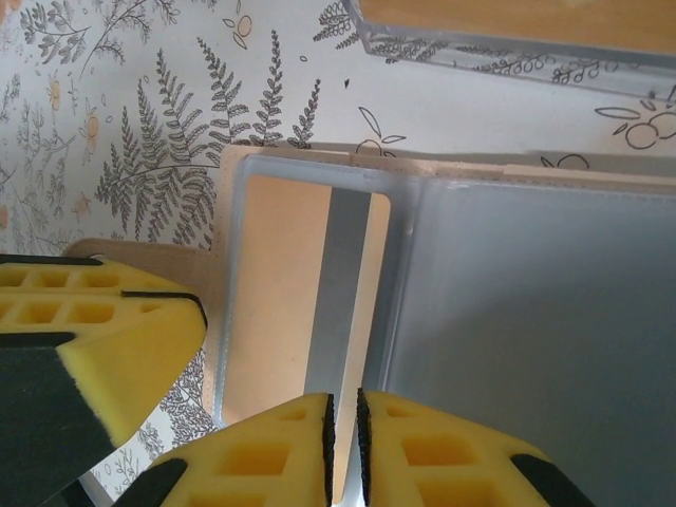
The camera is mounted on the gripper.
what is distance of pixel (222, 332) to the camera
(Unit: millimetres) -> 148 millimetres
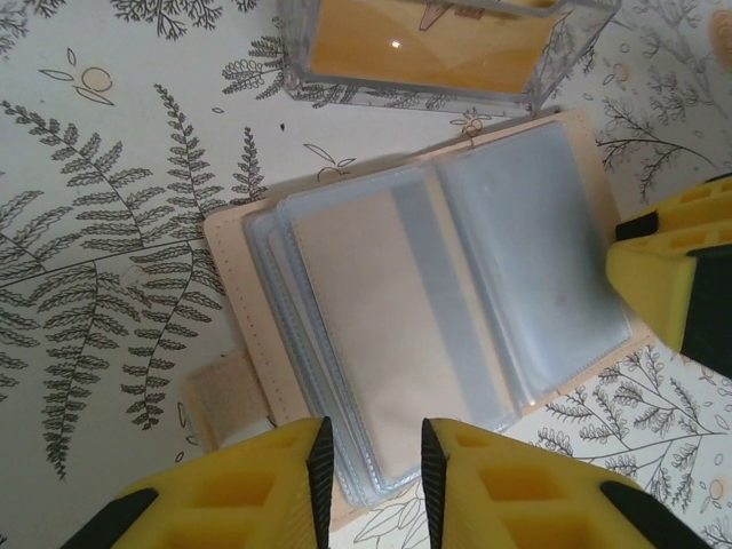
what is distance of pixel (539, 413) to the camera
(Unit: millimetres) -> 173 millimetres
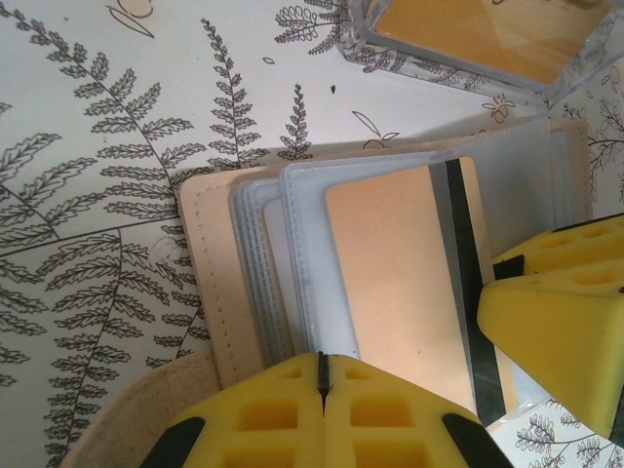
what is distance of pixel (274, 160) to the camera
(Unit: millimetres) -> 103 millimetres
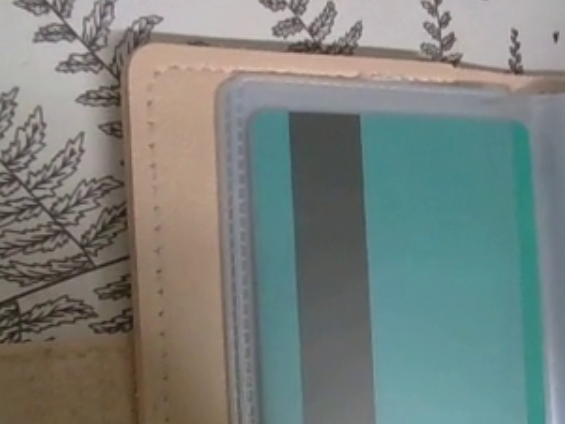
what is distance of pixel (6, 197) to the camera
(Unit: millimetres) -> 99 millimetres
